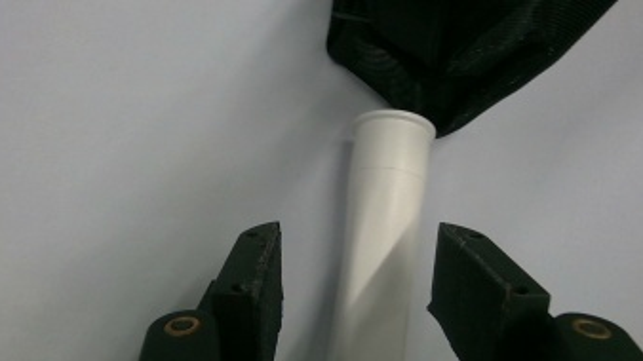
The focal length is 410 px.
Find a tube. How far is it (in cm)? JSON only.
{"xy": [377, 276], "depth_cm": 11.9}
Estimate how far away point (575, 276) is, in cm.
14.7
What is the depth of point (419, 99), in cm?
13.9
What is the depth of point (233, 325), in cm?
7.0
